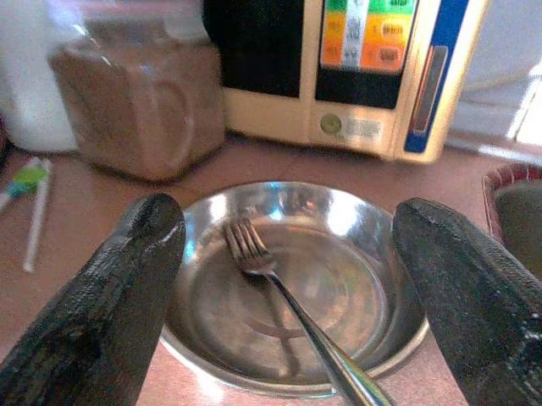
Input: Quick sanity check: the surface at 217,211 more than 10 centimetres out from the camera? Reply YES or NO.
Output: YES
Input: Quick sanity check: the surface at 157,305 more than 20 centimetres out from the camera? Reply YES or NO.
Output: NO
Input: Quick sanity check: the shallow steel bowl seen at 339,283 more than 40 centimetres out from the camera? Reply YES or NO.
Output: NO
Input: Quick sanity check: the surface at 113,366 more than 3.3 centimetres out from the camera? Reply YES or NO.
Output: YES
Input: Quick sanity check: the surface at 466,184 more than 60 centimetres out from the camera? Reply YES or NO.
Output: NO
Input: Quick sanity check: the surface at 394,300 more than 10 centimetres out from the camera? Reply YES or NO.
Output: YES
